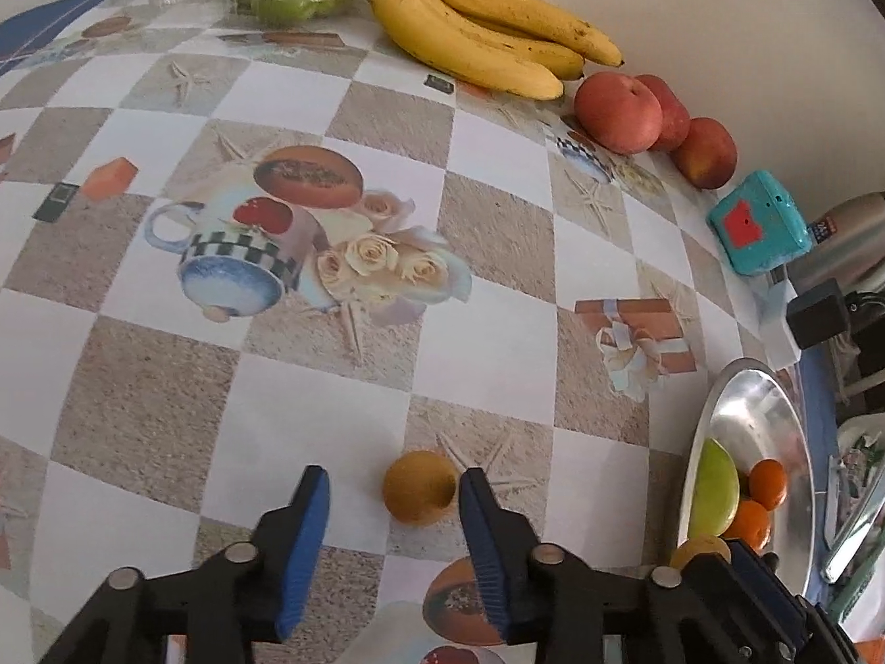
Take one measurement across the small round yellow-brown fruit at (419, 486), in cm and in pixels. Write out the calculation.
Actual span ~ 2.5 cm
Opposite edges: (411, 525), (427, 450)
Span in pixels = sqrt((427 - 411)**2 + (525 - 450)**2) = 77 px
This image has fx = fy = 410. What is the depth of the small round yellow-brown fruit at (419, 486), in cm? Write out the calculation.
Distance from the camera = focal length * actual span / span in pixels = 410 * 2.5 / 77 = 13.3 cm
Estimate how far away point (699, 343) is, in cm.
21.2
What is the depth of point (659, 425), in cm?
18.2
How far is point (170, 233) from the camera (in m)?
0.149
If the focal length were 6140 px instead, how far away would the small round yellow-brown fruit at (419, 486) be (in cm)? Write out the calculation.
Distance from the camera = focal length * actual span / span in pixels = 6140 * 2.5 / 77 = 199.4 cm
